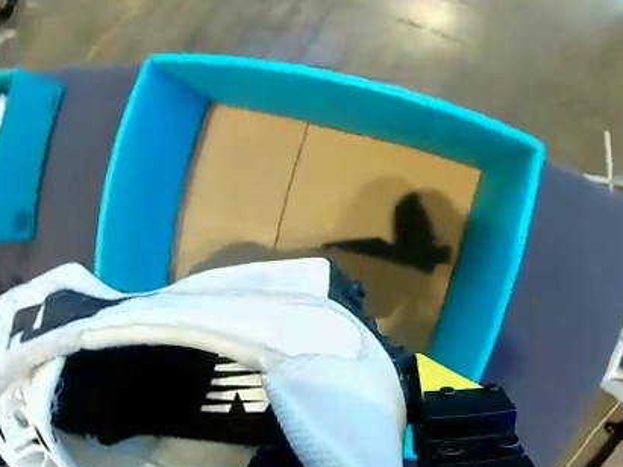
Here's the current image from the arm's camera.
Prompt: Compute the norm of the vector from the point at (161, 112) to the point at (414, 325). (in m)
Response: Straight line: 0.38 m.

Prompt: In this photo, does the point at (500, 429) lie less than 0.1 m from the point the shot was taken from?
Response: Yes

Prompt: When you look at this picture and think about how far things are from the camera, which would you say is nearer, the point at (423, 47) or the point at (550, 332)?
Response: The point at (550, 332), by the look of it.

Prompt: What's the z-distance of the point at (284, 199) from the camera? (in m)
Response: I'd estimate 0.37 m.

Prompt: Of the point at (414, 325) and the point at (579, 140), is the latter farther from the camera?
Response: Yes

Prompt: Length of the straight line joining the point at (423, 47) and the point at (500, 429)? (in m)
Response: It comes to 1.37 m.

